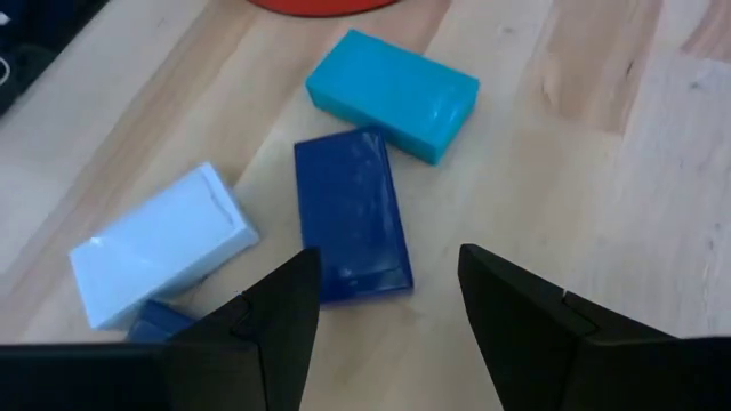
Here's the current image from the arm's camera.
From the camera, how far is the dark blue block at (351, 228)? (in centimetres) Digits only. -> 12.5
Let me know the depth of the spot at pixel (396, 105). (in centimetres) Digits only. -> 14.2
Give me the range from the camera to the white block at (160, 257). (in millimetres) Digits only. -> 131
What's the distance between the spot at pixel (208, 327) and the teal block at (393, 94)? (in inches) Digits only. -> 4.3
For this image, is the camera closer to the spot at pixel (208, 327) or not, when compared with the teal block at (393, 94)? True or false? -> true
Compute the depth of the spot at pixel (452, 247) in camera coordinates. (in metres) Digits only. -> 0.135
